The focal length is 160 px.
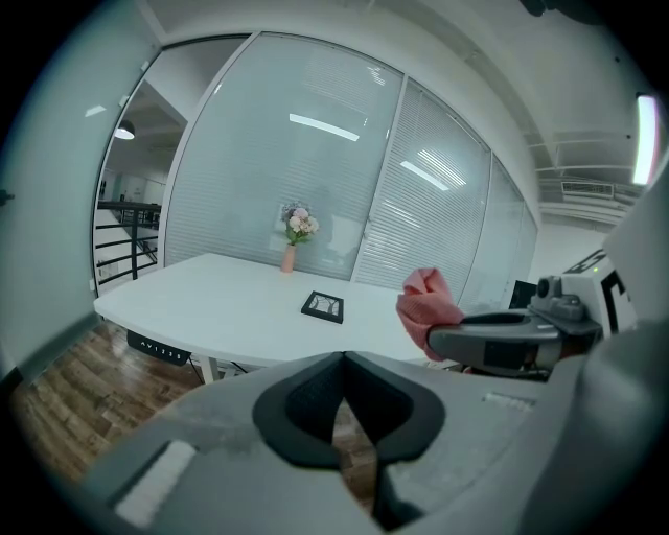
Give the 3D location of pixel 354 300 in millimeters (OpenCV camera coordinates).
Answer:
(68, 119, 595)

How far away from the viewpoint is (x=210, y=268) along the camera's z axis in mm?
479

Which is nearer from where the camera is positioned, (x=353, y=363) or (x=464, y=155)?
(x=353, y=363)

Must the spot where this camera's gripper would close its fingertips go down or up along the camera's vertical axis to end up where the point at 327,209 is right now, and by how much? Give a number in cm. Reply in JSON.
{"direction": "up", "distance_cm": 35.9}

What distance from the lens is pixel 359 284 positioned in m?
0.86

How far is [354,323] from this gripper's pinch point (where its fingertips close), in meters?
0.32

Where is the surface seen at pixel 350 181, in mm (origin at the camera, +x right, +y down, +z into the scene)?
(71, -462, 759)

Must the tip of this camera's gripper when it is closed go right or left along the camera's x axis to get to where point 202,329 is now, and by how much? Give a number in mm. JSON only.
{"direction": "left", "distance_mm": 247}

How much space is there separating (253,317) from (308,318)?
131 millimetres

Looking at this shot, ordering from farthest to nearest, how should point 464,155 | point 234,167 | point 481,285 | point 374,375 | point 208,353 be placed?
point 481,285 > point 464,155 > point 234,167 > point 208,353 > point 374,375

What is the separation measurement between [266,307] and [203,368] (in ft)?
0.83

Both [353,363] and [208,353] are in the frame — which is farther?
[208,353]

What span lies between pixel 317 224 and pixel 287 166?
0.35m

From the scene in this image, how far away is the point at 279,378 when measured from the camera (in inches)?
2.70

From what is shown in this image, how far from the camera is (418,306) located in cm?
12.7

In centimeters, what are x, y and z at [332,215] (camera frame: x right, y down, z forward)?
(-2.2, -27.7, 78.5)

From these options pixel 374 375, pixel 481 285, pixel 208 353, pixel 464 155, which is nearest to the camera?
pixel 374 375

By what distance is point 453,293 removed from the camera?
1.13m

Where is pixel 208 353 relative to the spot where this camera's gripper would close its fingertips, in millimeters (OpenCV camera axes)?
(-209, 79, 79)

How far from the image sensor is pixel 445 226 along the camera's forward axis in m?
0.96

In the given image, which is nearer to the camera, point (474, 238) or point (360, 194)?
point (360, 194)

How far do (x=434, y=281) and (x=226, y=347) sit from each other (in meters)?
0.30

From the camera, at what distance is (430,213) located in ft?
2.99

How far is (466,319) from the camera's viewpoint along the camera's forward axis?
0.397 ft

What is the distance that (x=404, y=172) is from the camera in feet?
2.65

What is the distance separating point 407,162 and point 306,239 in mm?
761

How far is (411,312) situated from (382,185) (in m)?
0.85
